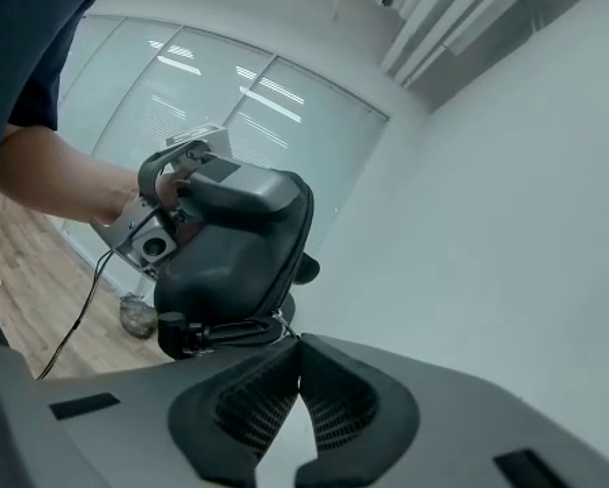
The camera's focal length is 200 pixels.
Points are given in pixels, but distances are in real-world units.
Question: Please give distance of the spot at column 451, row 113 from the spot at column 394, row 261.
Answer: 114 cm.

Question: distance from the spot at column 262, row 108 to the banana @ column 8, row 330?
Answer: Not found.

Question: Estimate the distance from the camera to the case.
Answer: 11 cm.

